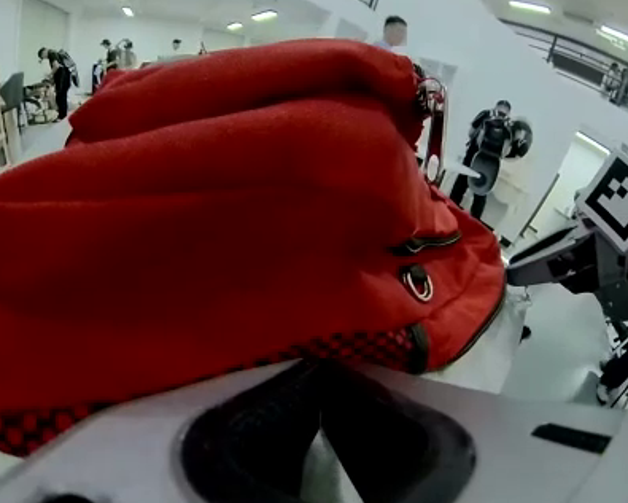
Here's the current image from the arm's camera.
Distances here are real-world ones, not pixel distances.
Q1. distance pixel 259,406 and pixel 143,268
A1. 60mm

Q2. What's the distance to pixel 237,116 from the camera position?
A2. 68mm

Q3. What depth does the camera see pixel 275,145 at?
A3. 69mm

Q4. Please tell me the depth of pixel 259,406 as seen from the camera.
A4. 68mm

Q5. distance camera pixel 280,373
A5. 91mm

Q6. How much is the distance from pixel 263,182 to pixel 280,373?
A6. 73mm

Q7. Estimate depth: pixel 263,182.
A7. 74mm

